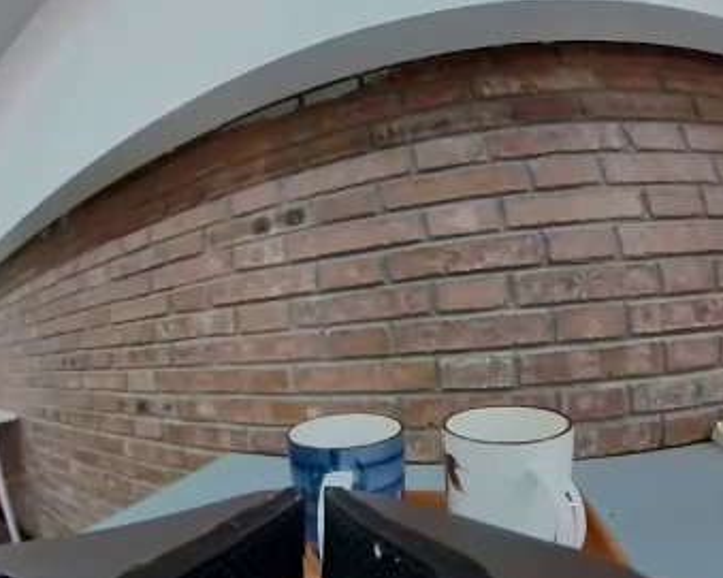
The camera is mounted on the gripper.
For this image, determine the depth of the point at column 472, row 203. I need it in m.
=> 0.497 m
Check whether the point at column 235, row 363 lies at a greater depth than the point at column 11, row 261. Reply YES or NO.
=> NO
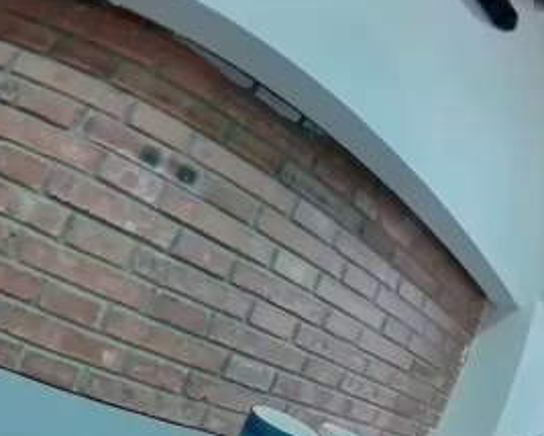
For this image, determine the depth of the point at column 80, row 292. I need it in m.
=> 0.440 m
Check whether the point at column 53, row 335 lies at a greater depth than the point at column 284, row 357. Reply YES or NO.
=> NO
